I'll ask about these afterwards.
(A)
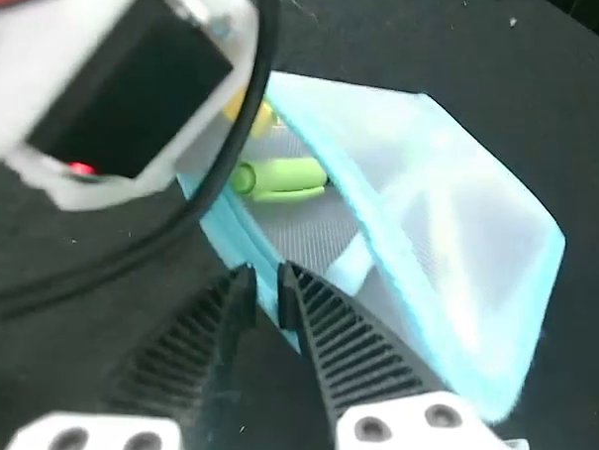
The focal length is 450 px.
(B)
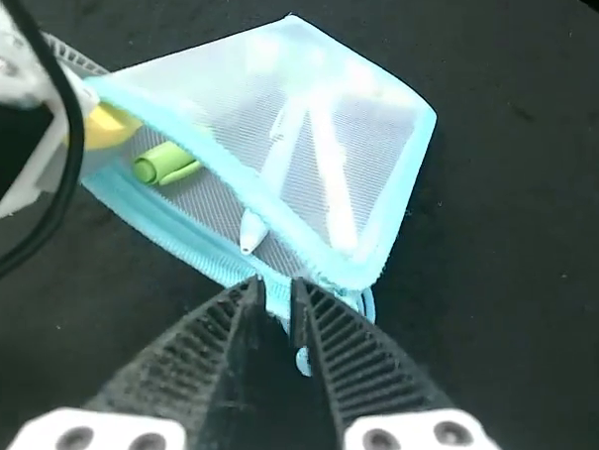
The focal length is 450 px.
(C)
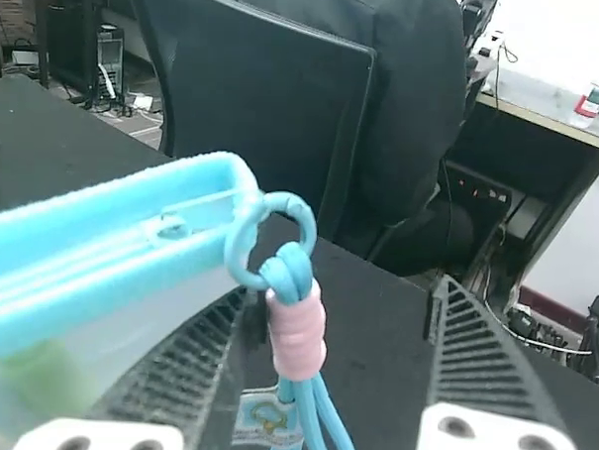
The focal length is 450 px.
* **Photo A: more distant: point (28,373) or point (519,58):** point (519,58)
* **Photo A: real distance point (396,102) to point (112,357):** 23cm
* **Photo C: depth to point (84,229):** 12cm
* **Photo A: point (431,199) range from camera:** 26cm
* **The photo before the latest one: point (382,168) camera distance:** 27cm
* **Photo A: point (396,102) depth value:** 30cm
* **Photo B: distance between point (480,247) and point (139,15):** 27cm
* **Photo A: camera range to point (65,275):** 23cm
